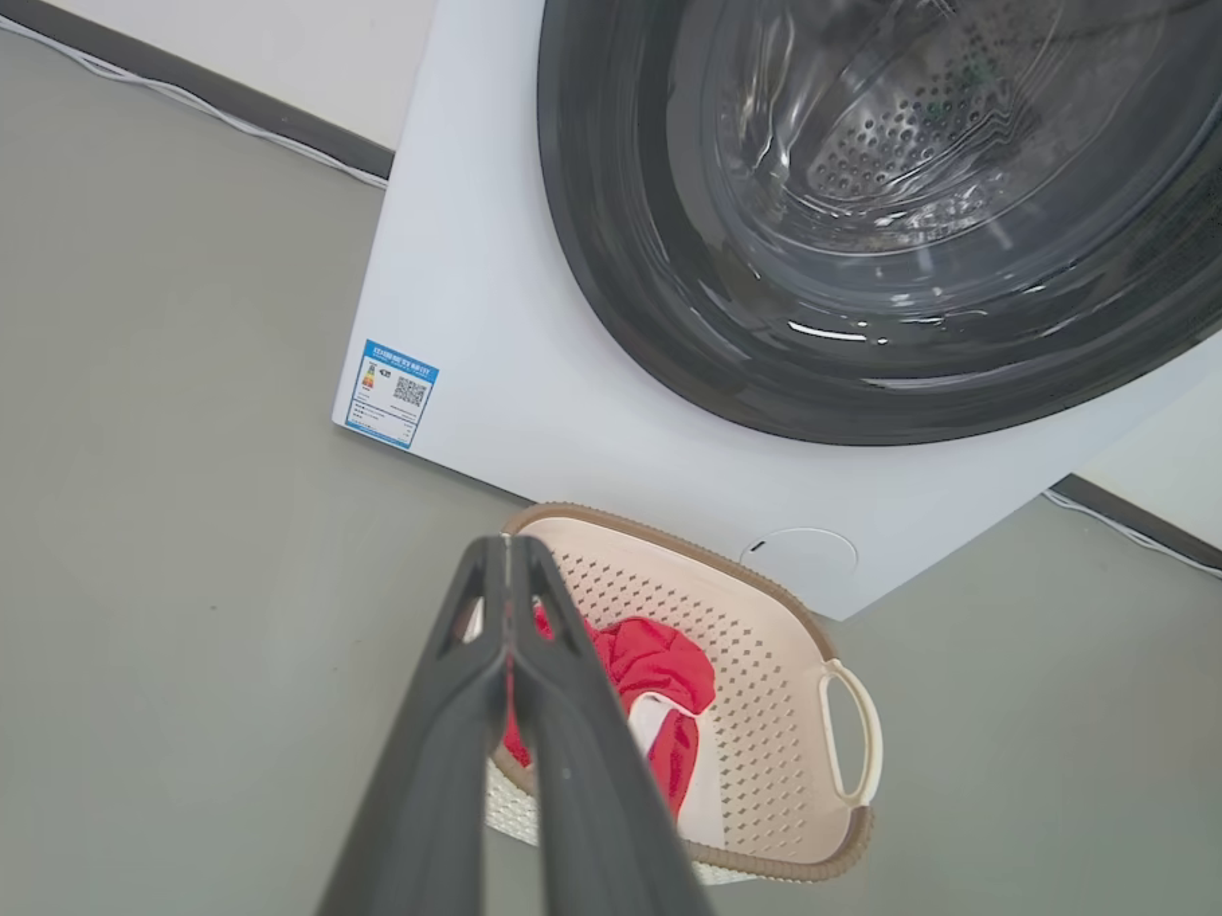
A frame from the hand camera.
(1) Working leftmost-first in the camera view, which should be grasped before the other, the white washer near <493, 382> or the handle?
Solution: the white washer
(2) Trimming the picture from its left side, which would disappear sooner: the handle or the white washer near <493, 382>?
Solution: the white washer
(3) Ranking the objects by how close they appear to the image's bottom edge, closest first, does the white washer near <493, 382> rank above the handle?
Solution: no
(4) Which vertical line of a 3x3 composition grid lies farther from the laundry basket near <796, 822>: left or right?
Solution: left
